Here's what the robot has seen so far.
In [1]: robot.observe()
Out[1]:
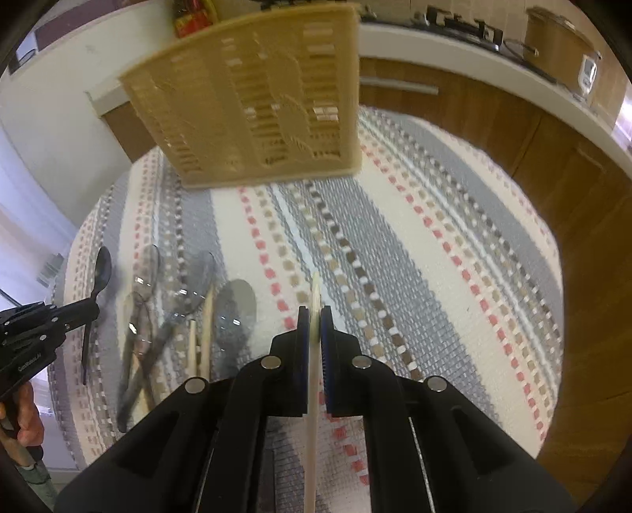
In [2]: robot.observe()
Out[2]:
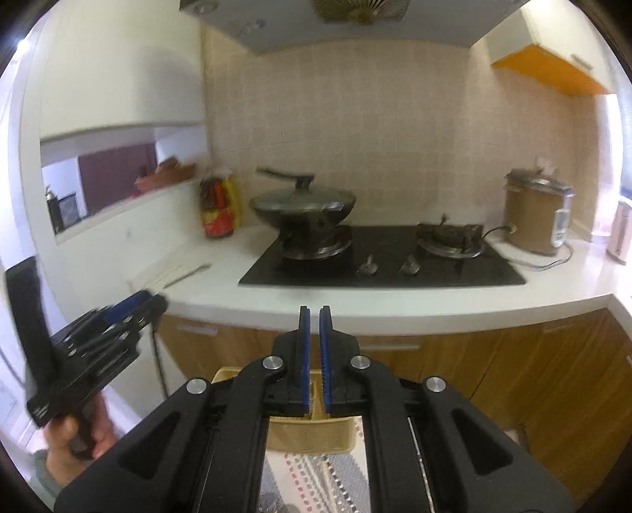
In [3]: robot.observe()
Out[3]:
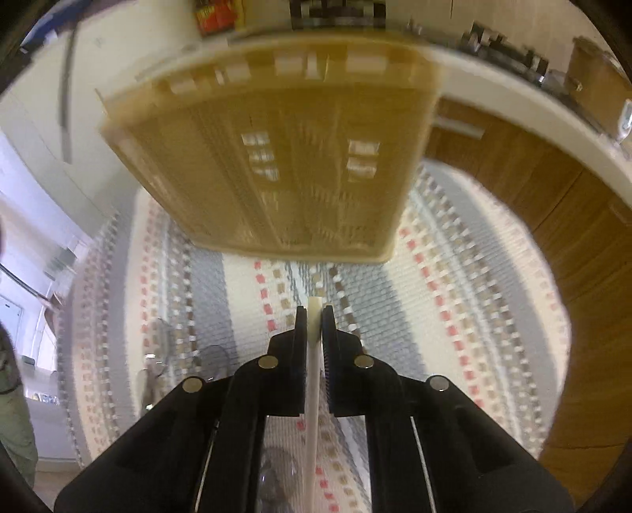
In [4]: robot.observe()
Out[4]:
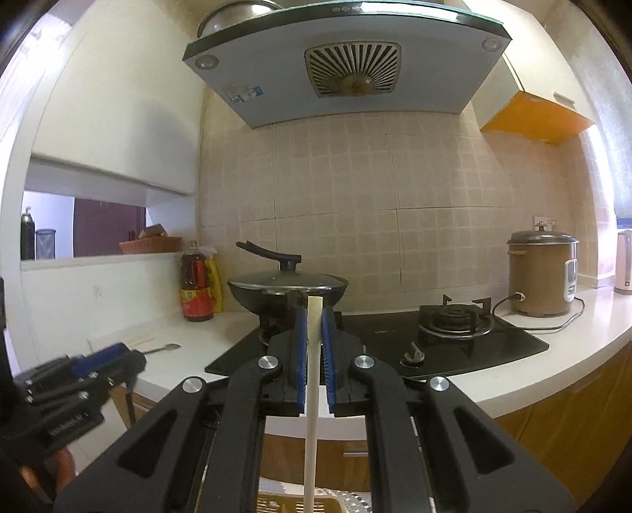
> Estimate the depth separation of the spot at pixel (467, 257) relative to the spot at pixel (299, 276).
8.8 in.
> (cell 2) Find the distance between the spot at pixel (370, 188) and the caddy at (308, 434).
33.4 in.
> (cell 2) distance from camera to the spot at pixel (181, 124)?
30.4 in.
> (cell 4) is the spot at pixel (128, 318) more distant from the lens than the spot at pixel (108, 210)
Nope.
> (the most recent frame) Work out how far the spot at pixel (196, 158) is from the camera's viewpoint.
36.6 in.
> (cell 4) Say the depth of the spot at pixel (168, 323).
28.2 in.
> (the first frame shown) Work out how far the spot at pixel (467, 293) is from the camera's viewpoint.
5.7 in.
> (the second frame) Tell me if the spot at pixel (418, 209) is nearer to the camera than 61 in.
Yep.
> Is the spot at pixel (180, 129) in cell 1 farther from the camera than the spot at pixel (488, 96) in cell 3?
Nope.
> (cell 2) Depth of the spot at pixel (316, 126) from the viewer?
32.9 in.
